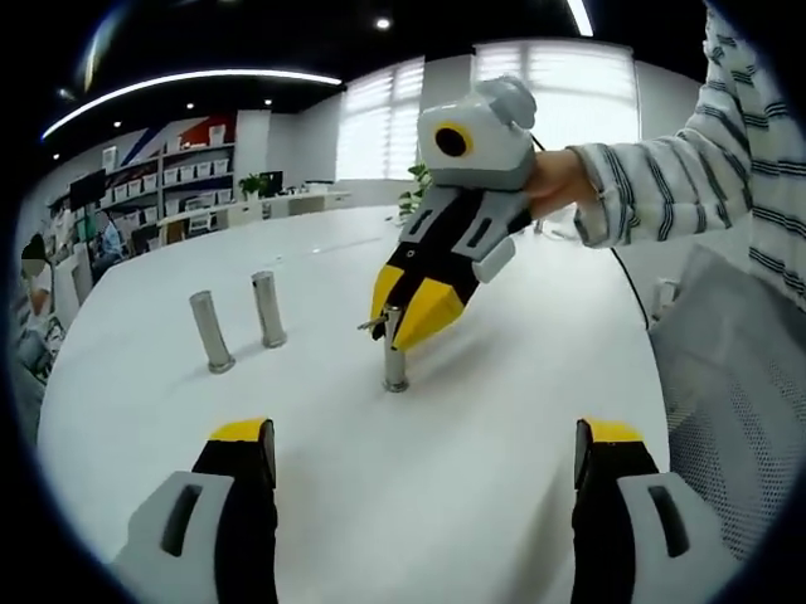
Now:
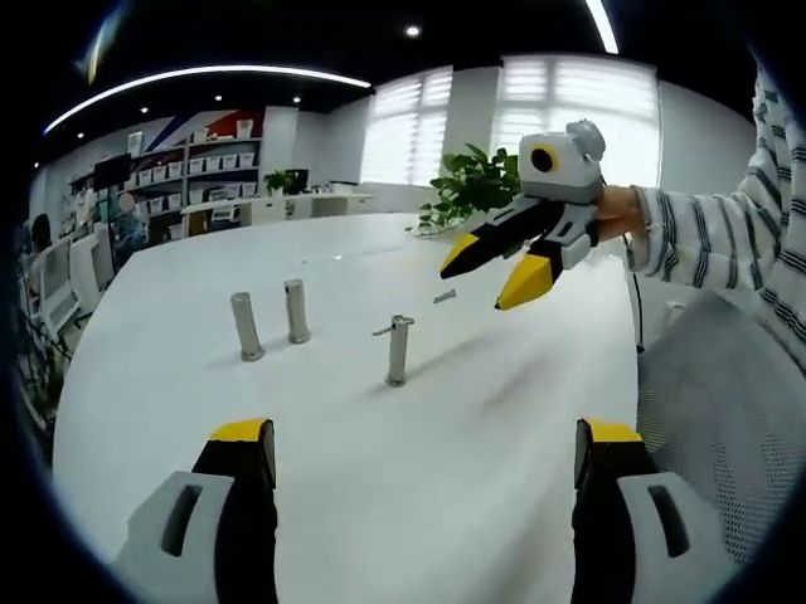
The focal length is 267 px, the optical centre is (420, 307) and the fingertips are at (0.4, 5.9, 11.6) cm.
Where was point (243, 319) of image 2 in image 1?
[207, 324]
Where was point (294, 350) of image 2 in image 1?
[268, 355]
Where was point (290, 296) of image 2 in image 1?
[259, 294]
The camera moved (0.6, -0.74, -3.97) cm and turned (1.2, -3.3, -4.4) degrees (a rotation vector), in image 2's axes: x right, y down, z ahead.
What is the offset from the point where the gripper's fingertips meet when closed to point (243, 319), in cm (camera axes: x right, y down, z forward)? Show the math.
In image 1: (207, 324)
Lens distortion: too large to triangulate
Estimated depth ~ 20.4 cm
Right of the camera ~ -16.0 cm
Down from the camera ~ 1.1 cm
Offset = (right, down, depth) - fingertips = (-16.0, 1.1, 20.4) - (0.4, 5.9, 11.6) = (-16.4, -4.8, 8.8) cm
Would closing now pinch that exact spot? no
